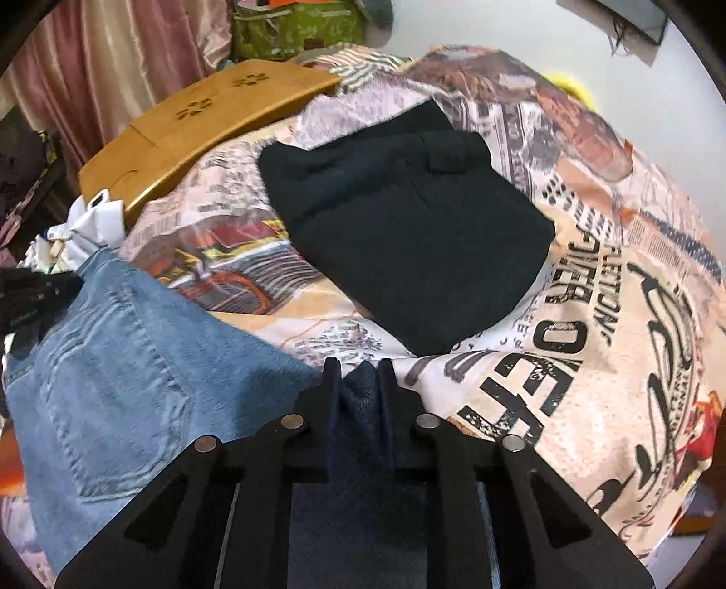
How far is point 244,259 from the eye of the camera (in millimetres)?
226

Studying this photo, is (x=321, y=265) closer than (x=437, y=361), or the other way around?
(x=437, y=361)

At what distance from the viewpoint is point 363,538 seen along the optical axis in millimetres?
75

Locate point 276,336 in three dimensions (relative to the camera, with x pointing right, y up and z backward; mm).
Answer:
(-52, -24, -180)

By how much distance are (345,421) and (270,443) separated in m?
0.04

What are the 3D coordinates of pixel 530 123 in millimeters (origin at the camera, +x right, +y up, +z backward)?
(243, 246, -273)

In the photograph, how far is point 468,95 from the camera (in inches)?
11.65

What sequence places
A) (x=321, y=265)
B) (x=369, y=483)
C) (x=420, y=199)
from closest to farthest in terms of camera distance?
(x=369, y=483), (x=321, y=265), (x=420, y=199)

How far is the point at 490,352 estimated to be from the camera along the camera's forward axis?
0.14 metres

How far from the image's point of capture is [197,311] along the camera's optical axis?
5.87 inches

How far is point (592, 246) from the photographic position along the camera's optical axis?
0.23 meters

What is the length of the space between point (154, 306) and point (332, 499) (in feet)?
0.49

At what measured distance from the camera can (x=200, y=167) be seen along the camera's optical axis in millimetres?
226

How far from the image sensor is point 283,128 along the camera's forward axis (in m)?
0.29

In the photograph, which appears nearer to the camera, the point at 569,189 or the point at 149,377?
the point at 149,377

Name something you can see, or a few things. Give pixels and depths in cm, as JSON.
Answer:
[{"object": "printed bedspread", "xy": [590, 317], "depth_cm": 14.4}]

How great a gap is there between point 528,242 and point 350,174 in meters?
0.18

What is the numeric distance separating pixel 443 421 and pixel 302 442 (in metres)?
0.04
